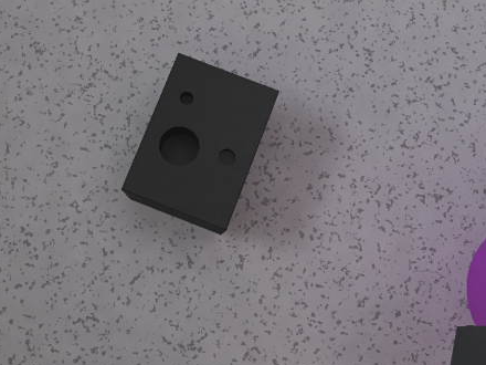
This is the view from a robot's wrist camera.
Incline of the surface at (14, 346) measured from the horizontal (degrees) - 0 deg
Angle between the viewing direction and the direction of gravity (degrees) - 11 deg
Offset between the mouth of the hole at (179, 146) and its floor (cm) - 1.3 centimeters
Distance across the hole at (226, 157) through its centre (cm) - 0.7 centimeters
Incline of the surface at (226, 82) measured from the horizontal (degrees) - 0 deg
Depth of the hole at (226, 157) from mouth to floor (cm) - 0.3 centimeters
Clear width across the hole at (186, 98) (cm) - 0.6 centimeters
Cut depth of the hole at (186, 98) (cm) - 0.5 centimeters
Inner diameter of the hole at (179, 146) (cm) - 1.7 centimeters
